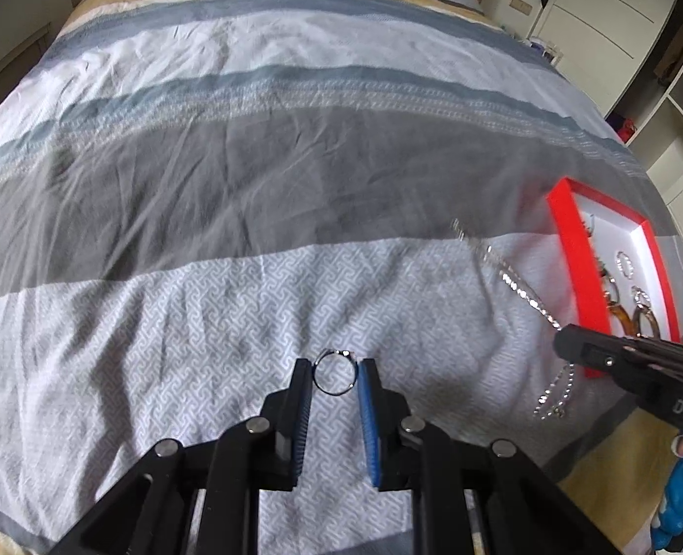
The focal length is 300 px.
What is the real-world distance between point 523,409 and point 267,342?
0.17 metres

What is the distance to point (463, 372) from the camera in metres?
0.17

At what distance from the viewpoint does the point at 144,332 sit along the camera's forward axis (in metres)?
0.15

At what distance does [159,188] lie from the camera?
0.19 meters

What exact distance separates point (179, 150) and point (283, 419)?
23.1 cm

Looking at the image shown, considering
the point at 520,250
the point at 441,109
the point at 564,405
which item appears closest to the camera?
the point at 564,405

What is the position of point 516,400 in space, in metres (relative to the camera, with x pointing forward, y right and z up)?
(0.163, 0.116, -0.080)

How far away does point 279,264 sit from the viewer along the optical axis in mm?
178

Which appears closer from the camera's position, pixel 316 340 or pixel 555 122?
pixel 316 340

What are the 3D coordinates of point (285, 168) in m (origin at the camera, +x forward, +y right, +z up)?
(0.214, -0.041, 0.082)

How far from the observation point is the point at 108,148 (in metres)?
0.20

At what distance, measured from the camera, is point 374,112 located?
0.873ft

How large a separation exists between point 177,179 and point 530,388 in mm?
298

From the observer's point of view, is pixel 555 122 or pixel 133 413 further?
pixel 555 122

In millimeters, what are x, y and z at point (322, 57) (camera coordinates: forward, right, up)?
(318, -23, 289)

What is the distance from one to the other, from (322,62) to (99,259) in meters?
0.33

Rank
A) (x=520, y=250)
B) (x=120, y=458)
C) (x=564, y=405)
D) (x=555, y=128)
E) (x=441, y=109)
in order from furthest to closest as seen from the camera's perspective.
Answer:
(x=555, y=128)
(x=441, y=109)
(x=520, y=250)
(x=564, y=405)
(x=120, y=458)

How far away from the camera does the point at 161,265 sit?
6.58 inches

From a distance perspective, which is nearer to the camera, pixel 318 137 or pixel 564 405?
pixel 564 405

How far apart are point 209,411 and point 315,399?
5.7cm

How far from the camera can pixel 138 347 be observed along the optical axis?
0.14m

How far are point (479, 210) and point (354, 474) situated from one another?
21.7 centimetres

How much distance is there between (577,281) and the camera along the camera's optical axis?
0.22 meters
